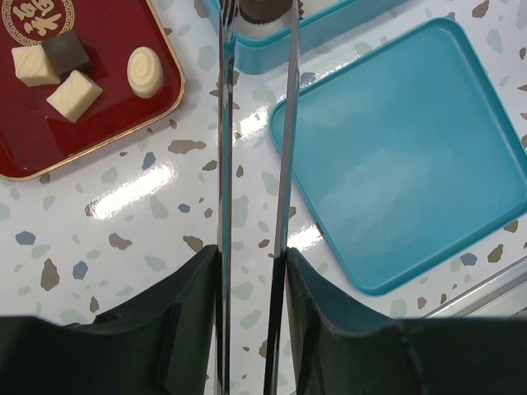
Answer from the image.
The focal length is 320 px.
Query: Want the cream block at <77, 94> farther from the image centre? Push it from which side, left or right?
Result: right
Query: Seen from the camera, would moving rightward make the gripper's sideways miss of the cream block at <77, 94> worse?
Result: yes
